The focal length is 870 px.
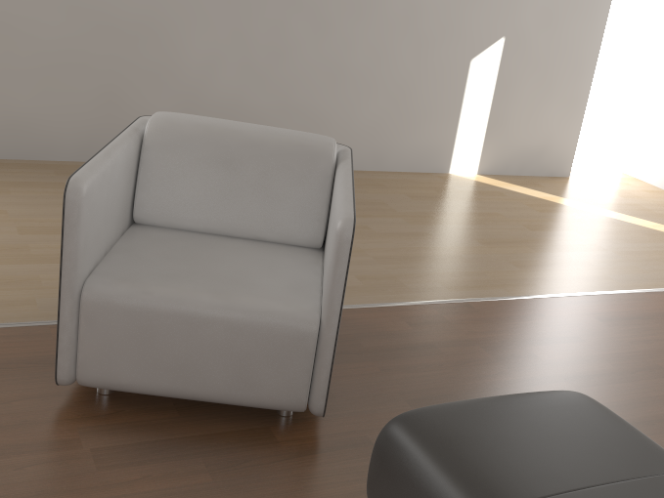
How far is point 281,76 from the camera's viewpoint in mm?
5069

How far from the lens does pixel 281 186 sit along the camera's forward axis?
9.41 feet

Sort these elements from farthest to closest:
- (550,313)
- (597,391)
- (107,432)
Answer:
(550,313)
(597,391)
(107,432)

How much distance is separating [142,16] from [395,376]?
2.67 metres

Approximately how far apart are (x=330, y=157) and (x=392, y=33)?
2.60 m

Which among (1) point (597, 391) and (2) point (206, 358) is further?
(1) point (597, 391)

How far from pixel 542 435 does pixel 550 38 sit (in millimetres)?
4302

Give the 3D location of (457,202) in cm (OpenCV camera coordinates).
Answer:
(75, -28, 513)

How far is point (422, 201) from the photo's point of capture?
16.5 feet

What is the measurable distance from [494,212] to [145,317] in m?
3.08

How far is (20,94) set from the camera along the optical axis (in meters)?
4.53

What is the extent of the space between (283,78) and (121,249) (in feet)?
8.73

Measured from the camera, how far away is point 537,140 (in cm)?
602

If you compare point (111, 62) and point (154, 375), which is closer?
point (154, 375)

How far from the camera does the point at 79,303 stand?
2.39 meters

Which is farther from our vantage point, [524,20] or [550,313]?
[524,20]

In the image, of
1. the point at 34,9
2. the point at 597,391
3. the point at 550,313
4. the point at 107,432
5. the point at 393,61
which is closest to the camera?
the point at 107,432

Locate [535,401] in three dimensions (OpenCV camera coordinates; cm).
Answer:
(51, 38, 215)

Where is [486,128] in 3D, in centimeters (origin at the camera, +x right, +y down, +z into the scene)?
(104, -82, 580)

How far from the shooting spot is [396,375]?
2.93 metres

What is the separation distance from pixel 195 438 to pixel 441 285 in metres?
1.67

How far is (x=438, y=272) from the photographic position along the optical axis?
394cm

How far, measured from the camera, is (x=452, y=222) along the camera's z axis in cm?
474
